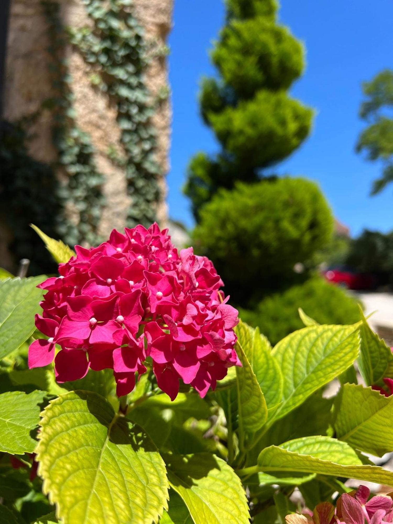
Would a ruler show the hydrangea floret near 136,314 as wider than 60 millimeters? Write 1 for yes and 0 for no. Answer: 1
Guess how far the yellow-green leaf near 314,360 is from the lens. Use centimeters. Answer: 46.2
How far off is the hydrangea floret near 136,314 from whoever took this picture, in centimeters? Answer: 38.1
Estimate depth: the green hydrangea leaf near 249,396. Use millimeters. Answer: 417
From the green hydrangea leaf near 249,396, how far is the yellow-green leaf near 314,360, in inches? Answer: 3.1
